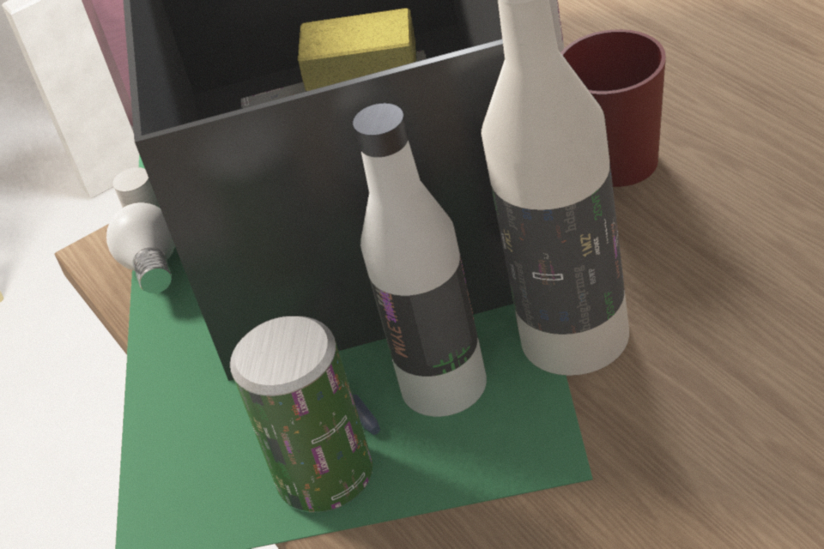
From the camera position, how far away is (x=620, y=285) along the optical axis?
37.95 inches

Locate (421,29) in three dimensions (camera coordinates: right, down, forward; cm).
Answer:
(0.9, -22.5, 132.7)

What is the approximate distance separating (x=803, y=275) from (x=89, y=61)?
1.855 metres

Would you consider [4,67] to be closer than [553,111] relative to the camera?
No

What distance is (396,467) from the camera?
37.72 inches

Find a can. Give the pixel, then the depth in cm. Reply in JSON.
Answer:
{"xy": [303, 413], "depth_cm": 87.4}

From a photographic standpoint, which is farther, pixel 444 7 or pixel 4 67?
pixel 4 67

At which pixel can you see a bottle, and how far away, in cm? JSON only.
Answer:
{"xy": [416, 274], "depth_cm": 89.6}

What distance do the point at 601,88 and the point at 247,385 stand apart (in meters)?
0.422

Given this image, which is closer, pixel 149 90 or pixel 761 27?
pixel 149 90

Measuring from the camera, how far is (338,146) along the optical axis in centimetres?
93.2

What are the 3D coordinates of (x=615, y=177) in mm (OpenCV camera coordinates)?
(158, -75, 1119)

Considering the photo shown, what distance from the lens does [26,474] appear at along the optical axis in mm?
2266

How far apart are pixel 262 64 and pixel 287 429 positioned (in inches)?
20.69

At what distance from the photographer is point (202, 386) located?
3.437ft

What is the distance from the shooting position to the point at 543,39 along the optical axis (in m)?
0.836

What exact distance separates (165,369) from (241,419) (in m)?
0.087

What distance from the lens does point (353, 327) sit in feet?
3.399

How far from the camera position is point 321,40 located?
3.941ft
